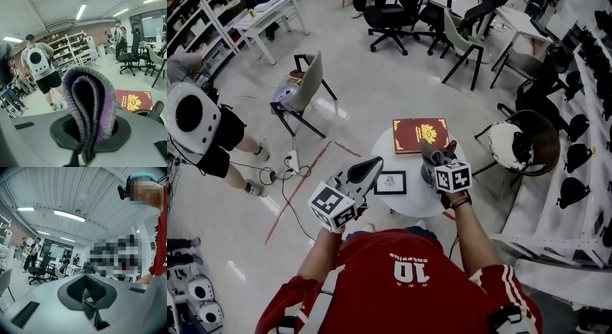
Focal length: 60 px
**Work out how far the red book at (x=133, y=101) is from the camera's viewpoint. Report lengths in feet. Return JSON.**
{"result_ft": 0.9}

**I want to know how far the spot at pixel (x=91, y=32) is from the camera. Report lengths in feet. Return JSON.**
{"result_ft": 11.4}

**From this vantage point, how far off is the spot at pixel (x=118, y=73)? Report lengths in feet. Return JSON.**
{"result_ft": 5.6}

